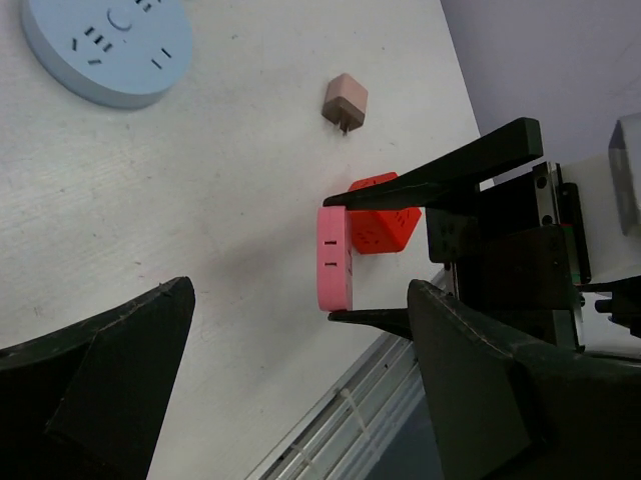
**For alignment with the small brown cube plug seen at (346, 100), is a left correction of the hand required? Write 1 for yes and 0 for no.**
0

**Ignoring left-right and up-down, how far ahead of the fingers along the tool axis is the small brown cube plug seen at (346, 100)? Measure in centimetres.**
about 28.7 centimetres

